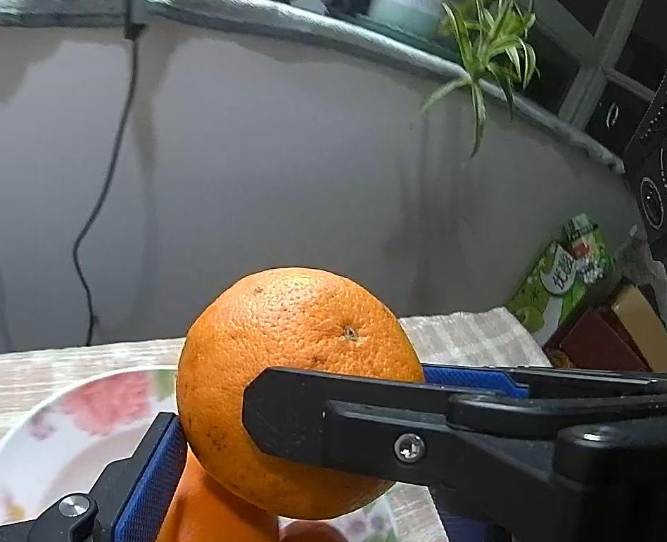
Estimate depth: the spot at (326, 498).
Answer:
9.5 cm
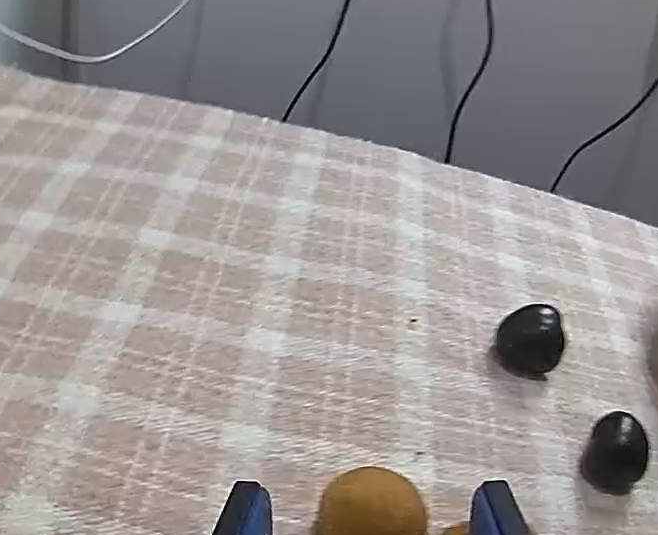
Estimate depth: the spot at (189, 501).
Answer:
14.5 cm
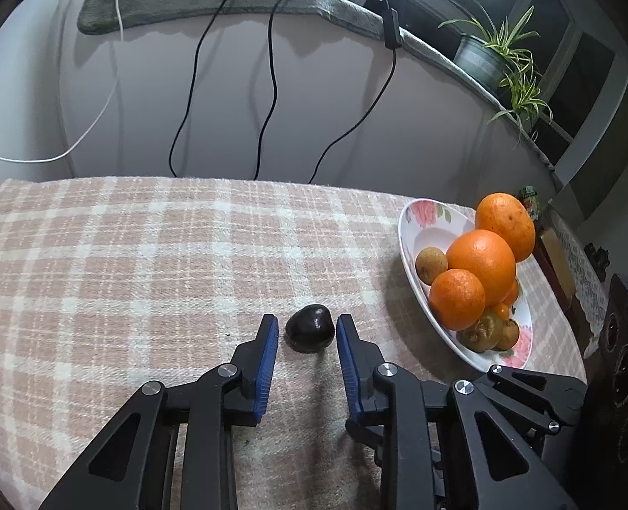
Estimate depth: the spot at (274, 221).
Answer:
18.4 cm
